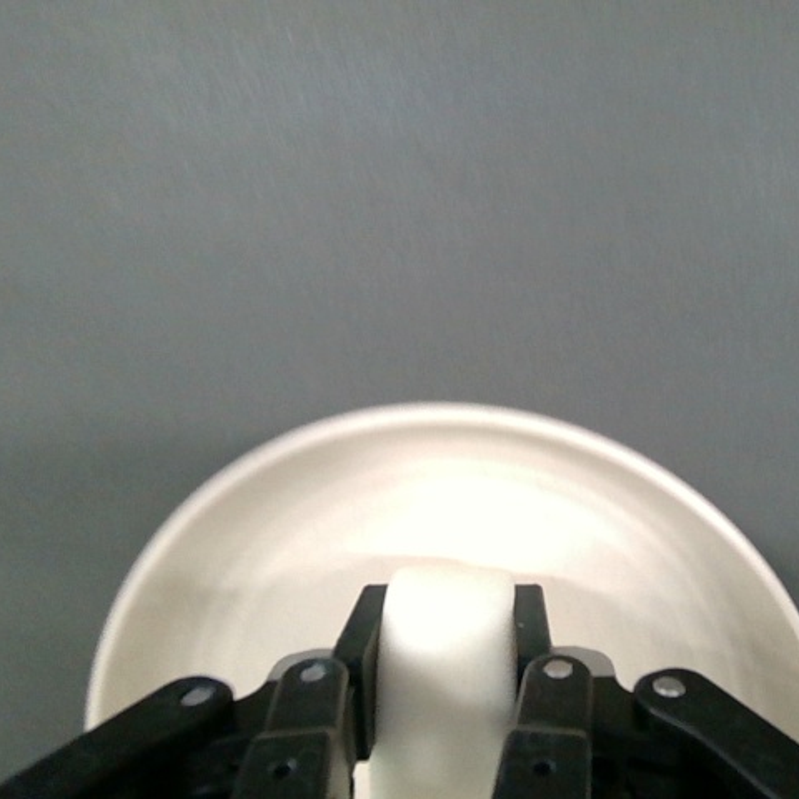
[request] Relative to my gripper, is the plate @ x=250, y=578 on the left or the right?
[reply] Pretty sure it's left.
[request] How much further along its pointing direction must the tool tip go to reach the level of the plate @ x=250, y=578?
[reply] Approximately 2.0 cm.
